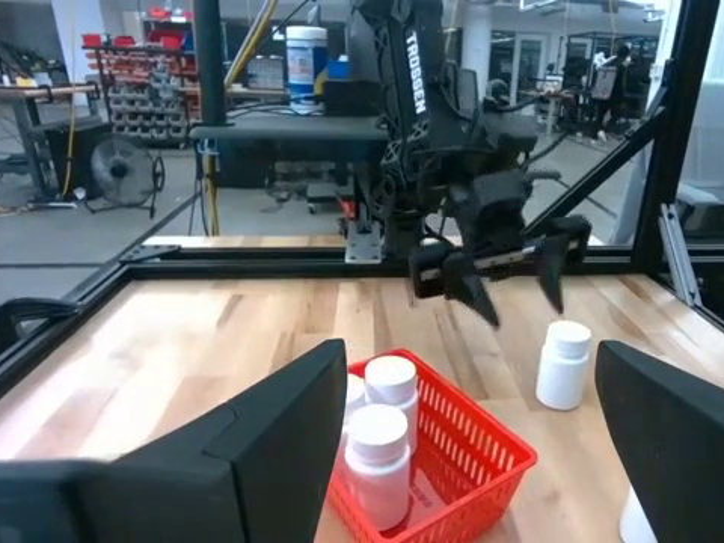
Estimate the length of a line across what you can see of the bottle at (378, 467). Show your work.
Real size ≈ 3.6 cm
Opposite edges: (347, 467), (409, 467)
Size in the image = 409 − 347 = 62 px
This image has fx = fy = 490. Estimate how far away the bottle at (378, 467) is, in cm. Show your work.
Distance from the camera = focal length × real size / size in the image = 490 × 3.6 / 62 = 28.5 cm
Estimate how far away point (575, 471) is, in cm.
36.1
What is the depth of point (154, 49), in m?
4.071
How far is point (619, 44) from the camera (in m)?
3.919
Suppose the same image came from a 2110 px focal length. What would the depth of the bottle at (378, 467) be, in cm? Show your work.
Distance from the camera = focal length × real size / size in the image = 2110 × 3.6 / 62 = 122.5 cm
